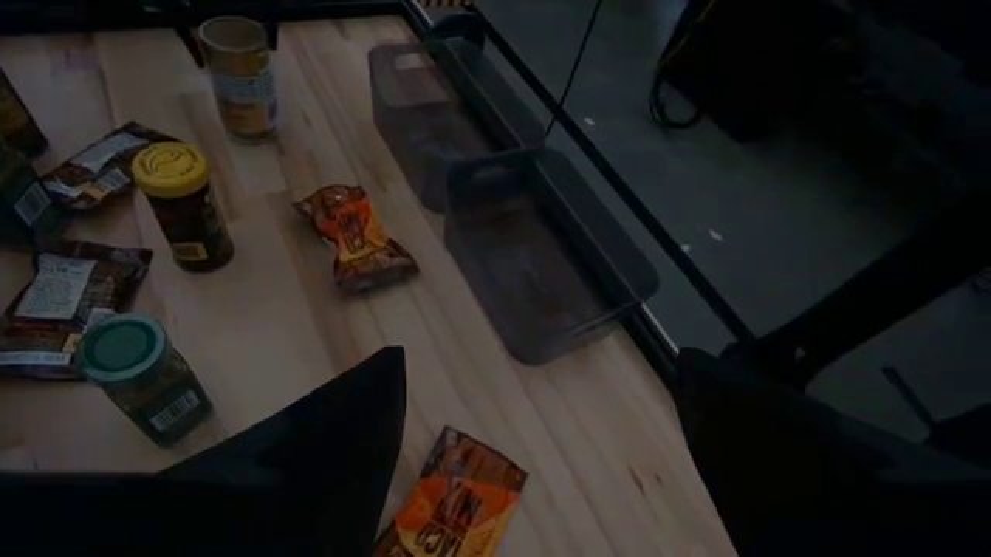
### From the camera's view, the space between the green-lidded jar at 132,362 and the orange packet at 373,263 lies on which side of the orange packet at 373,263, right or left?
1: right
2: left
2

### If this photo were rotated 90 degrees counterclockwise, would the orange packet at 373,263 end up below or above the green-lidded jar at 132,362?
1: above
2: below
1

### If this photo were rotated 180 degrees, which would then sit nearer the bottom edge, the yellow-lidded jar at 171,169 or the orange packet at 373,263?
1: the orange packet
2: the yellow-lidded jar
2

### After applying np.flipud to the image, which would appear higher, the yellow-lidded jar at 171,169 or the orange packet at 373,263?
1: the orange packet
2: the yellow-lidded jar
1

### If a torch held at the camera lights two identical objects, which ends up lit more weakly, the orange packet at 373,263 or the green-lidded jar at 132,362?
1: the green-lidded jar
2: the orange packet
2

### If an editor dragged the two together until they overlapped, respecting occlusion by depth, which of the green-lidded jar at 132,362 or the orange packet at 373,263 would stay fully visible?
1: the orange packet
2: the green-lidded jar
2

